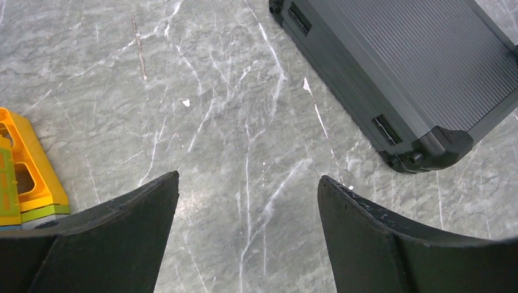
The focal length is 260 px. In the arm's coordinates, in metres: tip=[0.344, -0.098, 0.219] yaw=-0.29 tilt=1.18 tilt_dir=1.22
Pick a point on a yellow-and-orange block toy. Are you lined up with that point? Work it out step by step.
Yellow-and-orange block toy: at (40, 201)
Where the gripper would land, going straight down: (231, 204)
Gap right in the picture ≈ -0.211 m
Gap up in the picture ≈ -0.004 m
Picture right, in the arm's axes = (cos(yaw), sin(yaw)) = (cos(-0.29), sin(-0.29)) = (0.958, -0.286)
Picture up, in the arm's axes = (-sin(yaw), cos(yaw)) = (0.286, 0.958)
Move = gap right · picture right + gap up · picture up = -0.211 · (0.958, -0.286) + (-0.004) · (0.286, 0.958) = (-0.203, 0.057) m
Target = tip + move = (0.344, -0.098) + (-0.203, 0.057) = (0.141, -0.041) m
Distance to move = √((-0.203)² + 0.057²) = 0.211 m
Lined up (within 0.02 m)? 0.211 ≥ 0.02, so no
